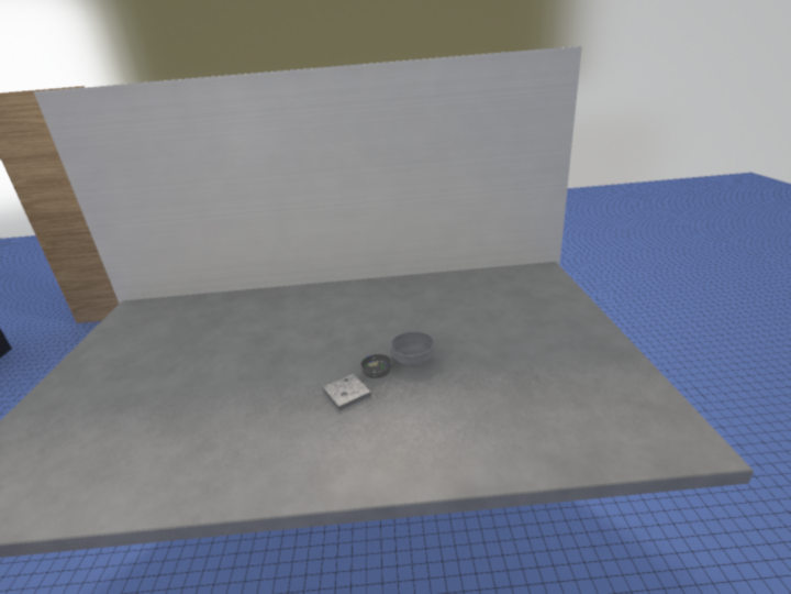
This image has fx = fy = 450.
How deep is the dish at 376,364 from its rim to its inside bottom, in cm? ~1.4 centimetres.
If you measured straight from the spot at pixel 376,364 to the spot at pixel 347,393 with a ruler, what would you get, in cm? ~10.9 centimetres.
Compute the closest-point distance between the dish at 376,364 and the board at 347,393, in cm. ~1.9 centimetres.
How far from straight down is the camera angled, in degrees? ~62 degrees.
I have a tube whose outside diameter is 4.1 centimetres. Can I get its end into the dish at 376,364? Yes.
